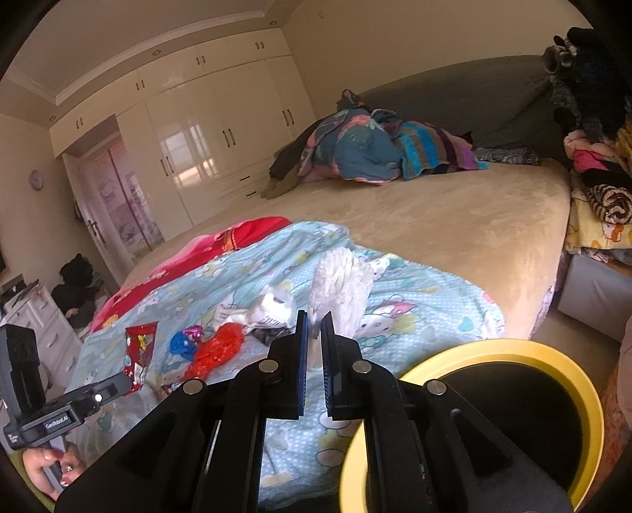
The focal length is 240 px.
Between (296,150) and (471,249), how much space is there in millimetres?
1424

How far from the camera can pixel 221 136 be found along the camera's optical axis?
2458mm

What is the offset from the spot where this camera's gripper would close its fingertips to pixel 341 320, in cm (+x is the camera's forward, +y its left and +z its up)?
(0.8, -1.4, 0.1)

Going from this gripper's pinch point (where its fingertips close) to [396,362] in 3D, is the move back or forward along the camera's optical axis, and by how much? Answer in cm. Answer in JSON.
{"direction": "forward", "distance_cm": 12.5}

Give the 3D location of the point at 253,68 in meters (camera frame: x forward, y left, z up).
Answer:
(2.310, 0.775, 2.427)

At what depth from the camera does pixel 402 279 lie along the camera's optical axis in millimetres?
388

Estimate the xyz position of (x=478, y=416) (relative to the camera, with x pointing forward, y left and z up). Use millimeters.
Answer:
(49, -49, -47)

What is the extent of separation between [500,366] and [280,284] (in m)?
0.404

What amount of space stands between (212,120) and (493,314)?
3.055m

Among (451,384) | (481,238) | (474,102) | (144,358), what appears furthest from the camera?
(474,102)

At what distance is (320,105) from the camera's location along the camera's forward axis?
2.698 metres

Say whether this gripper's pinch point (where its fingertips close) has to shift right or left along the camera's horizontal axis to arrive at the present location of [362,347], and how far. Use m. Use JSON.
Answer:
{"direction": "right", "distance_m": 0.062}

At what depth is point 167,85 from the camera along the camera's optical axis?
1.913 metres

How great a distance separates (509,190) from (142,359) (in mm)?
944

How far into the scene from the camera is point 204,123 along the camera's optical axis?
90.99 inches

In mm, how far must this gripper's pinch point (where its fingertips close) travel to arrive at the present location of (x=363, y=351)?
193

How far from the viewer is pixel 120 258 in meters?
2.574

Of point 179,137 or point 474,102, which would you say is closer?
point 474,102

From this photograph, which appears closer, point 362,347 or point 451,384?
point 451,384

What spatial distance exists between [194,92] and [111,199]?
2.003 m

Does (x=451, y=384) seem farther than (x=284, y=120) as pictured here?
No

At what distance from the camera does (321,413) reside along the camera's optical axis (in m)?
0.226

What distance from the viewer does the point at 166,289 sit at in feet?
2.089

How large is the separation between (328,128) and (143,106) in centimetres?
239.1

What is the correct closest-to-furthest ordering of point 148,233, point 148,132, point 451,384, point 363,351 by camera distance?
point 451,384 < point 363,351 < point 148,132 < point 148,233

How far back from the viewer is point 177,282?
645 millimetres

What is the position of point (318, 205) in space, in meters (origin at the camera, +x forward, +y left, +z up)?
(1.080, -0.021, 0.244)
